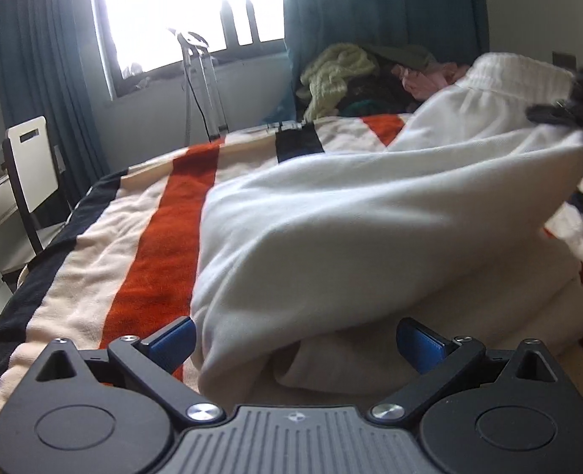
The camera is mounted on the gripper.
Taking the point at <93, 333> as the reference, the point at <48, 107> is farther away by 116 centimeters.
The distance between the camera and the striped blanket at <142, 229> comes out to 44 centimeters.
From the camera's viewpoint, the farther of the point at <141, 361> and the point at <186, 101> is the point at <186, 101>.
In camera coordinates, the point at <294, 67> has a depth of 159 centimeters.
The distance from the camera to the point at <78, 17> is 125 centimeters.
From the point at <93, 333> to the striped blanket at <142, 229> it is 21 centimeters.
